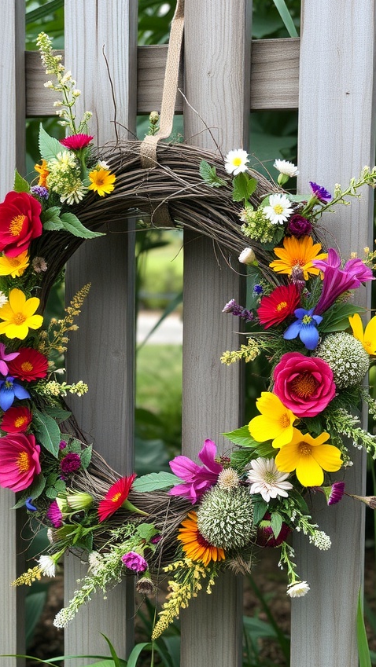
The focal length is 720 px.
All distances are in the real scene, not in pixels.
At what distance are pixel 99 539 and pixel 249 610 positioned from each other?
4.16ft

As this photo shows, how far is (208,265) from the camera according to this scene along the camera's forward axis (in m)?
1.23

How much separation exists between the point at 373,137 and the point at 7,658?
45.1 inches

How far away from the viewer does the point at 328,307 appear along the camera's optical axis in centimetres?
107

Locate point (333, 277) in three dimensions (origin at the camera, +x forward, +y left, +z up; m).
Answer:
(1.04, -0.21, 0.08)

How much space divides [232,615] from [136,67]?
959 millimetres

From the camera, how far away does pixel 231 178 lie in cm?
111

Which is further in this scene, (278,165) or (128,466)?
(128,466)

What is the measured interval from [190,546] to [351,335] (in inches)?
15.7

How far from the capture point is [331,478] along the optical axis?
1.18 metres

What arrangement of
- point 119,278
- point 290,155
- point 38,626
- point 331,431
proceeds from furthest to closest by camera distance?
point 38,626, point 290,155, point 119,278, point 331,431

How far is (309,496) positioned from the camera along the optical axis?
1167mm

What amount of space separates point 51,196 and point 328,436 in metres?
0.59

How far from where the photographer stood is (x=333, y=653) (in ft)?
3.90

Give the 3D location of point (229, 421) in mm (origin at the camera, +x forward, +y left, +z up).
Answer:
(1230, -70, -150)

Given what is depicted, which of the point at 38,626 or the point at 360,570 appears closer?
the point at 360,570

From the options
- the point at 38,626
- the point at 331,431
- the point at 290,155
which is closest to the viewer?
the point at 331,431

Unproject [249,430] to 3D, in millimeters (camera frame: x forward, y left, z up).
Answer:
(1037, -89, -139)

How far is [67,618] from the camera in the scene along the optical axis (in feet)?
3.54

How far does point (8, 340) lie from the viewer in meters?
1.21

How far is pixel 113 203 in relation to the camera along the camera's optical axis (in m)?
1.19

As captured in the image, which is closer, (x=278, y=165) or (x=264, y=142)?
(x=278, y=165)

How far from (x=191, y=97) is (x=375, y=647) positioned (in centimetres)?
158
